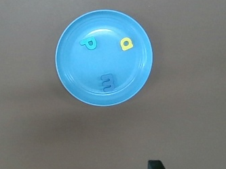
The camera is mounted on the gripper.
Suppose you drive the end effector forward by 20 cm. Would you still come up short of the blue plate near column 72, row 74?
yes
